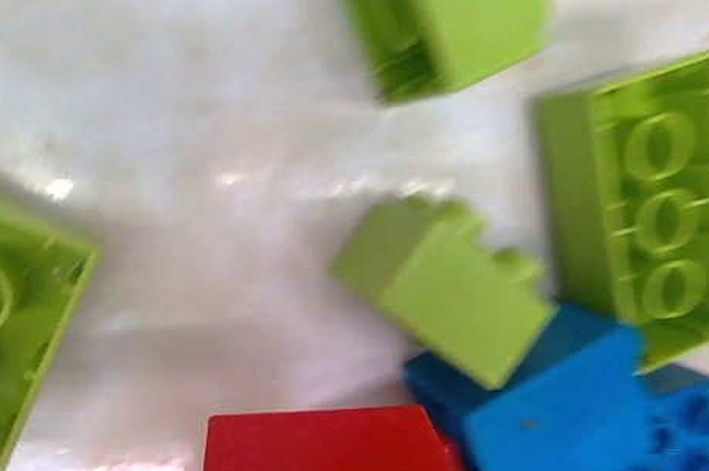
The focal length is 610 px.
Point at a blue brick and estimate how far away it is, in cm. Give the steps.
Location: (545, 437)
Edge pixels: (463, 447), (643, 347)
Size in pixels = sqrt((643 - 463)^2 + (447 - 347)^2) = 206 px
Real size ≈ 4.3 cm
Depth = focal length * real size / size in pixels = 610 * 4.3 / 206 = 12.7 cm
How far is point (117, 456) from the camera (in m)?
0.13
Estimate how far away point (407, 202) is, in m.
0.13
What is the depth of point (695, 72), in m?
0.12
